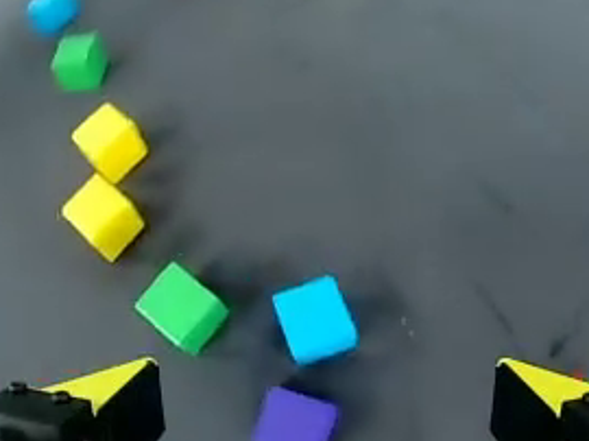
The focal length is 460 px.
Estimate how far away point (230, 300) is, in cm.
23.3
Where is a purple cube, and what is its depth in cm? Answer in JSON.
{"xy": [293, 433], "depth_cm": 17.6}
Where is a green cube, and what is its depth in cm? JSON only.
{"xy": [177, 306], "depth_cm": 20.0}
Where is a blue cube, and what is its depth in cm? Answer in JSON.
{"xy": [313, 313], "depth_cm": 20.2}
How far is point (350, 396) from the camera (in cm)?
21.3
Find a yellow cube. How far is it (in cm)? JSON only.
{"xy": [99, 210], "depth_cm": 21.9}
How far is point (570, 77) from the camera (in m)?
0.322
